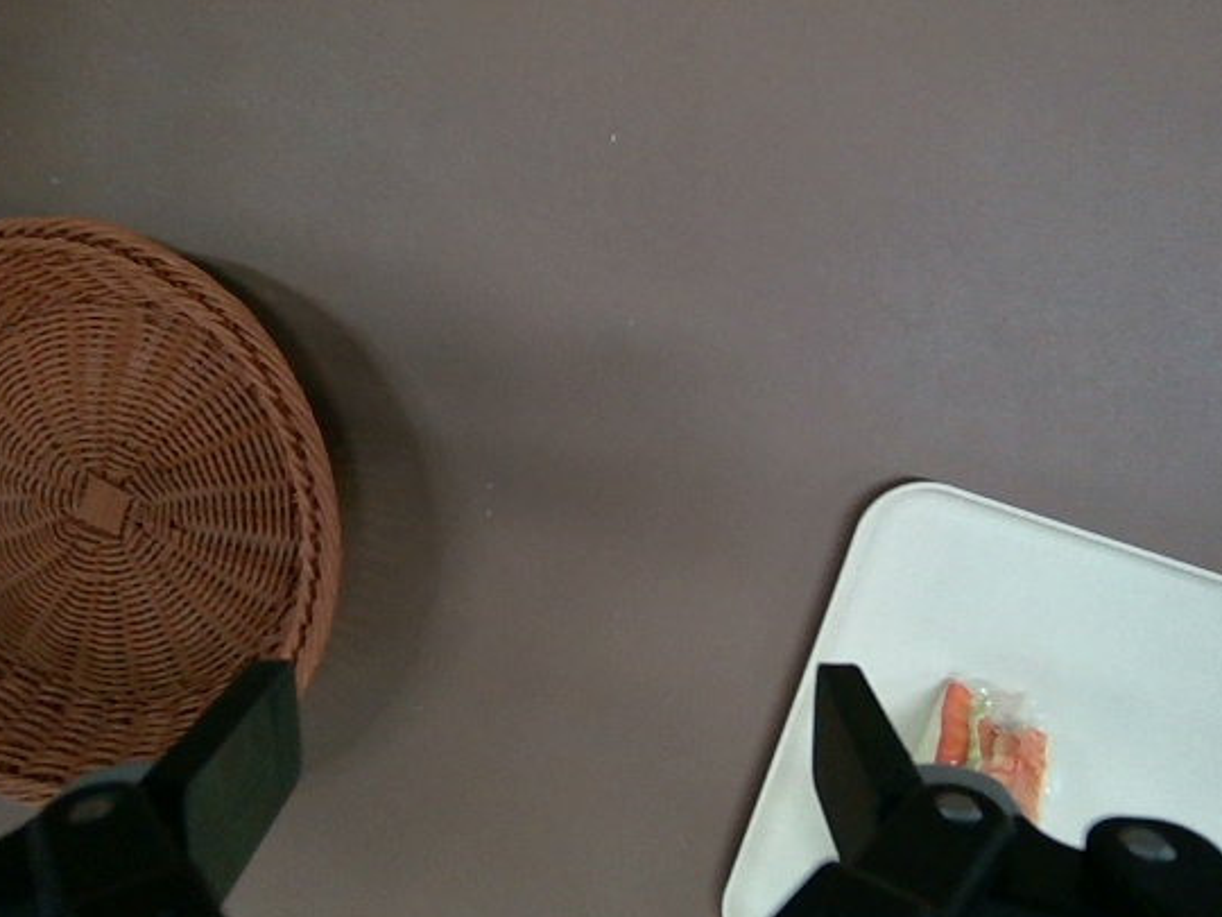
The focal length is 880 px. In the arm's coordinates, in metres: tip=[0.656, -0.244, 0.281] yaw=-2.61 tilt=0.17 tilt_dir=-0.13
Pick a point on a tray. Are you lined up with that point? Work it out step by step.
Tray: pixel (1168, 675)
Going straight down, the gripper lands at: (673, 462)
Error right in the picture ≈ 0.233 m
Error up in the picture ≈ -0.100 m
Picture right, in the arm's axes = (cos(yaw), sin(yaw)) = (cos(-2.61), sin(-2.61)) = (-0.862, -0.507)
Picture up, in the arm's axes = (-sin(yaw), cos(yaw)) = (0.507, -0.862)
Move = error right × picture right + error up × picture up = 0.233 × (-0.862, -0.507) + (-0.100) × (0.507, -0.862) = (-0.252, -0.032) m
Target = tip + move = (0.656, -0.244) + (-0.252, -0.032) = (0.404, -0.276) m
Distance to move = √((-0.252)² + (-0.032)²) = 0.254 m
Lined up (within 0.02 m)? 0.254 ≥ 0.02, so no
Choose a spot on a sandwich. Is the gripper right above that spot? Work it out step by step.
Sandwich: pixel (992, 741)
Going straight down, the gripper lands at: (673, 462)
Error right in the picture ≈ 0.148 m
Error up in the picture ≈ -0.127 m
Picture right, in the arm's axes = (cos(yaw), sin(yaw)) = (cos(-2.61), sin(-2.61)) = (-0.862, -0.507)
Picture up, in the arm's axes = (-sin(yaw), cos(yaw)) = (0.507, -0.862)
Move = error right × picture right + error up × picture up = 0.148 × (-0.862, -0.507) + (-0.127) × (0.507, -0.862) = (-0.192, 0.034) m
Target = tip + move = (0.656, -0.244) + (-0.192, 0.034) = (0.464, -0.210) m
Distance to move = √((-0.192)² + 0.034²) = 0.195 m
Lined up (within 0.02 m)? 0.195 ≥ 0.02, so no
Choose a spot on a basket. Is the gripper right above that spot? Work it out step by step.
Basket: pixel (80, 496)
Going straight down, the gripper lands at: (673, 462)
Error right in the picture ≈ -0.312 m
Error up in the picture ≈ -0.018 m
Picture right, in the arm's axes = (cos(yaw), sin(yaw)) = (cos(-2.61), sin(-2.61)) = (-0.862, -0.507)
Picture up, in the arm's axes = (-sin(yaw), cos(yaw)) = (0.507, -0.862)
Move = error right × picture right + error up × picture up = -0.312 × (-0.862, -0.507) + (-0.018) × (0.507, -0.862) = (0.260, 0.174) m
Target = tip + move = (0.656, -0.244) + (0.260, 0.174) = (0.916, -0.070) m
Distance to move = √(0.260² + 0.174²) = 0.313 m
Lined up (within 0.02 m)? 0.313 ≥ 0.02, so no
